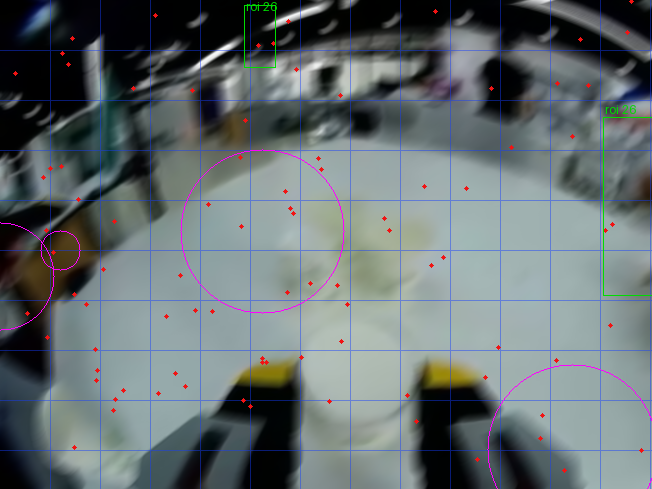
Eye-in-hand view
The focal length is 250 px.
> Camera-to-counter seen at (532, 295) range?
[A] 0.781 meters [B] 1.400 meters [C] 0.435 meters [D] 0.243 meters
D
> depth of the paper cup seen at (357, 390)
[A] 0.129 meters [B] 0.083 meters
B
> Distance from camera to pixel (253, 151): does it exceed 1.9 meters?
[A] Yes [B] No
A
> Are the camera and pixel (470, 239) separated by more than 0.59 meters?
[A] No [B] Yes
A
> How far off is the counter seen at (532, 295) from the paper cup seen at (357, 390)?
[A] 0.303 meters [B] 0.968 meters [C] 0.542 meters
A
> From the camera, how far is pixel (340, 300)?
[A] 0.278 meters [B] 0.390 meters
A
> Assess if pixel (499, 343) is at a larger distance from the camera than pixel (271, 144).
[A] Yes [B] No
B
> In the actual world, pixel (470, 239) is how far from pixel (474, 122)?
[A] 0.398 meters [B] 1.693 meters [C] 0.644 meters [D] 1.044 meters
C
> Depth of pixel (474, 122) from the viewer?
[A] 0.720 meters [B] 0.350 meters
A
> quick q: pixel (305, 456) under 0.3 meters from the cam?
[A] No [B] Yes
B
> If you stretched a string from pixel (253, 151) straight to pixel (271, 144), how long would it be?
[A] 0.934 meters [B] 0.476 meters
B
